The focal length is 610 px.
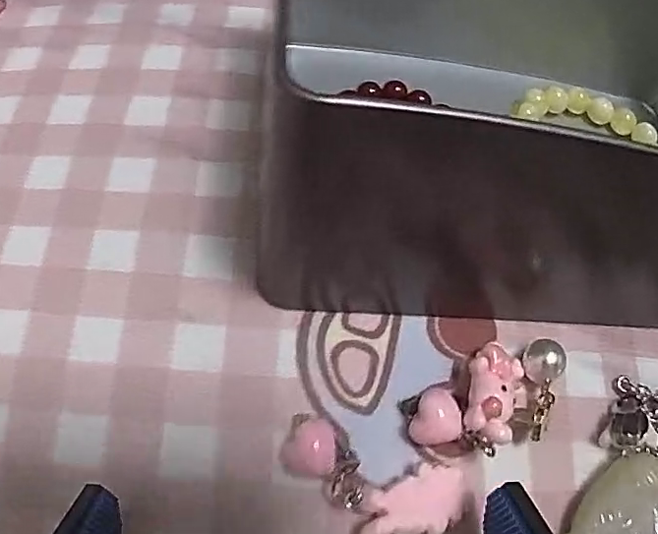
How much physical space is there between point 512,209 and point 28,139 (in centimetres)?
13.6

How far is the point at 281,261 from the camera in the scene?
12.8cm

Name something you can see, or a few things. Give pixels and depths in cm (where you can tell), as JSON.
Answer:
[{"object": "dark red bead bracelet", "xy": [391, 93]}, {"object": "pale green pendant", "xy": [639, 522], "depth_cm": 12.3}, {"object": "yellow bead bracelet", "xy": [588, 110]}, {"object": "grey metal tin", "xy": [501, 259], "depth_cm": 12.6}]

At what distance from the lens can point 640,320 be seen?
0.502 feet

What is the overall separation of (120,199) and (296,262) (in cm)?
5.9

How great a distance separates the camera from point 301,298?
141 millimetres

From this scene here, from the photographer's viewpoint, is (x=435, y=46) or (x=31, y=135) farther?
(x=435, y=46)

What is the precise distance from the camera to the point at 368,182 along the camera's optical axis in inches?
4.08

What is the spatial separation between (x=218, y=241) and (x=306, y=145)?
63 millimetres

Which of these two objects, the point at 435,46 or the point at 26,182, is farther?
the point at 435,46

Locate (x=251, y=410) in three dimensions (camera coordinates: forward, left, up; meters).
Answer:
(0.132, 0.017, -0.032)

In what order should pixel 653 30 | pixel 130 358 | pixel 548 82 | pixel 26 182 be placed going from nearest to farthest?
pixel 130 358
pixel 26 182
pixel 653 30
pixel 548 82

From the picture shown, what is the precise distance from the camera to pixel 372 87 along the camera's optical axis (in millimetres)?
176

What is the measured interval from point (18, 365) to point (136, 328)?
0.030 metres

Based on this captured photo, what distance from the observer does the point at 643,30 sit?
175 mm

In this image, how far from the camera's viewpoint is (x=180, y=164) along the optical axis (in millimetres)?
163

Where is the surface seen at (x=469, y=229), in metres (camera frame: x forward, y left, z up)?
(0.117, -0.027, 0.008)

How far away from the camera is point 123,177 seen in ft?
0.520
